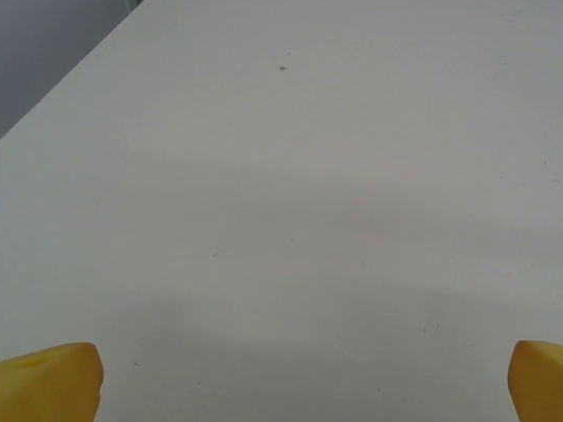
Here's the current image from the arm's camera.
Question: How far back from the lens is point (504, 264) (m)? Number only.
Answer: 0.177

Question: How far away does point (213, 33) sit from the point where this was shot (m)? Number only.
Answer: 0.331

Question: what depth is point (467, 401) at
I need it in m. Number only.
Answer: 0.140

